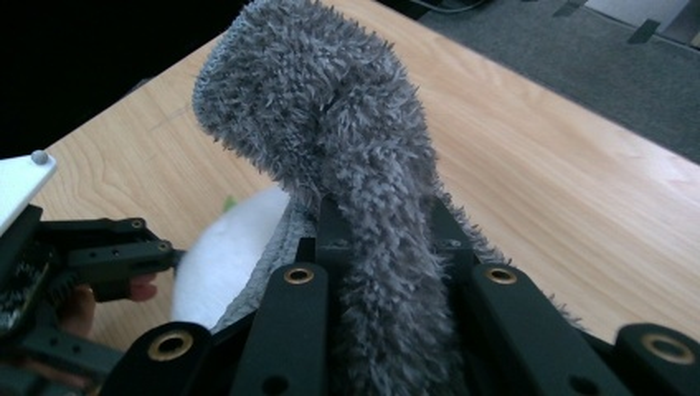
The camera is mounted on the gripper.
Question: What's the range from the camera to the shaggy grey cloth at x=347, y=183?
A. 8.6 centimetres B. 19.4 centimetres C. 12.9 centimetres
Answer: A. 8.6 centimetres

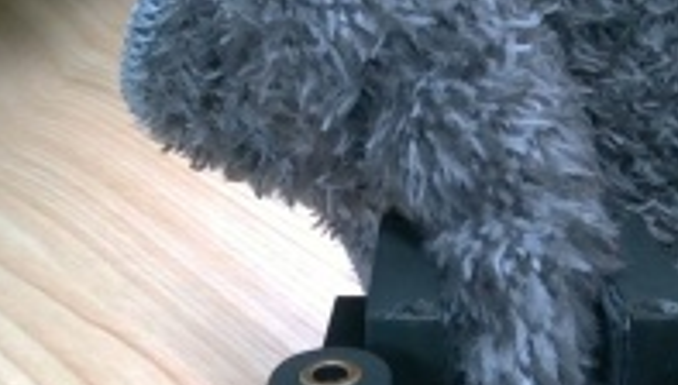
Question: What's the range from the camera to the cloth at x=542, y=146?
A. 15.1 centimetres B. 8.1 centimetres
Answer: B. 8.1 centimetres

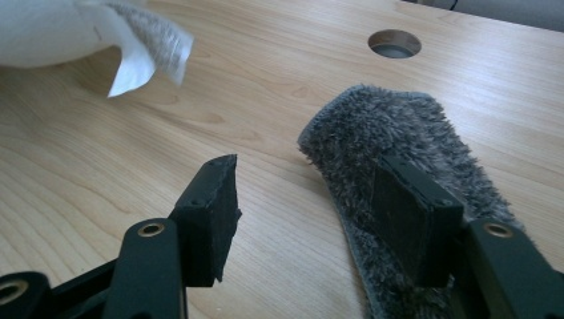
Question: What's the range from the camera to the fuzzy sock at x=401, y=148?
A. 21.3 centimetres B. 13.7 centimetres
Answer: B. 13.7 centimetres

